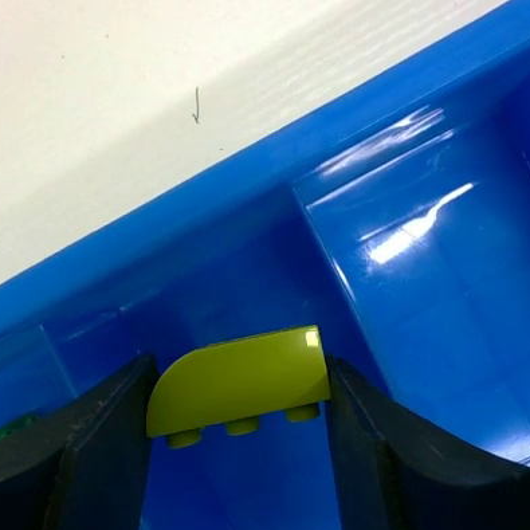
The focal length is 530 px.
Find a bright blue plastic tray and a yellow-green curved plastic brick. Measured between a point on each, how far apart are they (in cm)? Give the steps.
Bright blue plastic tray: pixel (432, 246), depth ≈ 19.2 cm
Yellow-green curved plastic brick: pixel (232, 371), depth ≈ 13.6 cm
Offset across the image ≈ 7.9 cm
Depth offset = 19.2 − 13.6 = 5.6 cm
Distance = √(offset across the image² + depth offset²) = √(7.9² + 5.6²) = 9.7 cm
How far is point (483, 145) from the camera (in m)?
0.187
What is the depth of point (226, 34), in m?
0.196
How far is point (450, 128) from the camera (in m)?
0.186
